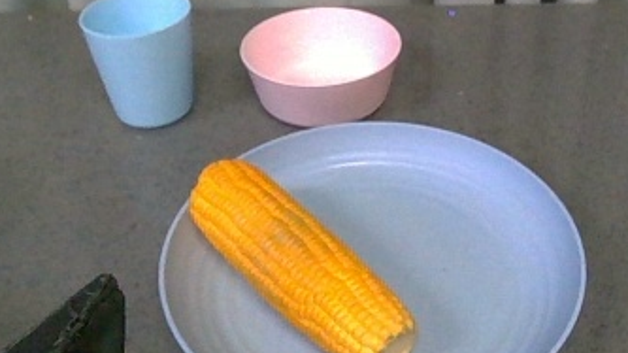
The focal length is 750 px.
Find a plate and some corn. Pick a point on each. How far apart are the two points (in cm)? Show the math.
Plate: at (451, 219), depth ≈ 45.7 cm
Corn: at (304, 270), depth ≈ 36.9 cm
Offset across the image ≈ 8.3 cm
Depth offset = 45.7 - 36.9 = 8.8 cm
Straight-line distance = √(offset across the image² + depth offset²) = √(8.3² + 8.8²) = 12.1 cm
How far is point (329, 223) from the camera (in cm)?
45.4
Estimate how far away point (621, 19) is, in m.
0.707
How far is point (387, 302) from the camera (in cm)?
35.5
